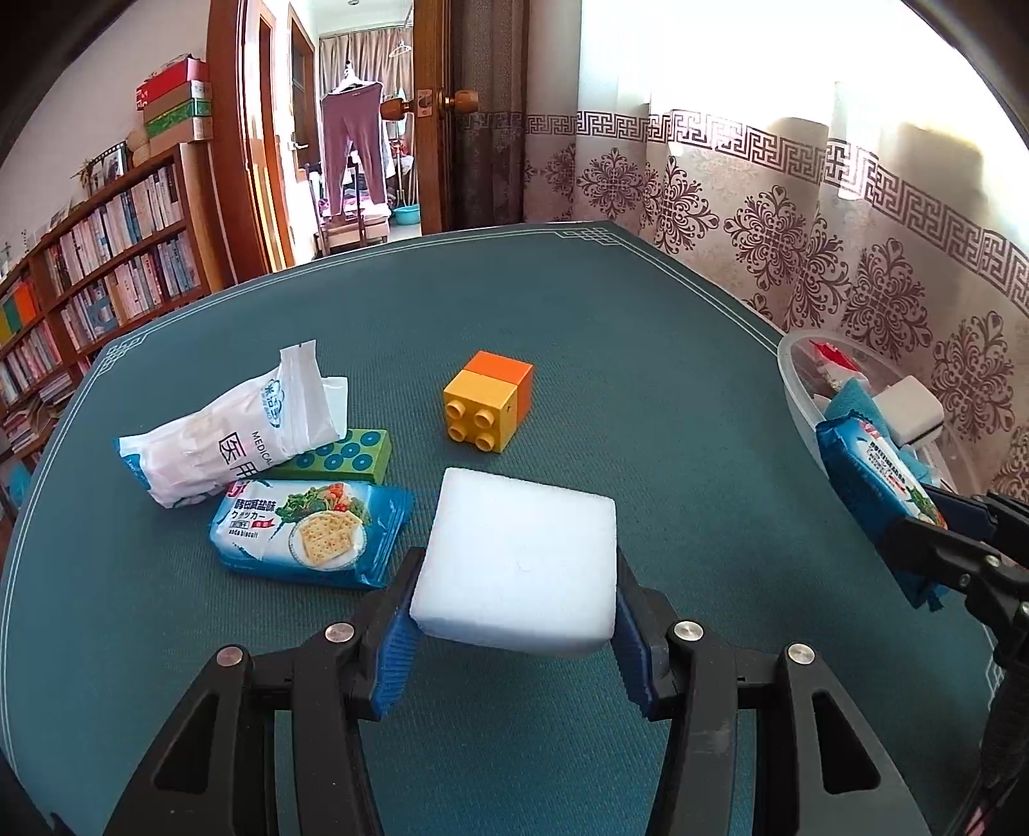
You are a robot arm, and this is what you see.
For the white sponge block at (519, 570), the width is 1.9 inches.
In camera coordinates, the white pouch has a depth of 6.0 inches.
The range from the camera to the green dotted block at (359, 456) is 7.0 inches.
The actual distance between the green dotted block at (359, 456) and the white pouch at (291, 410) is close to 1.6 inches.
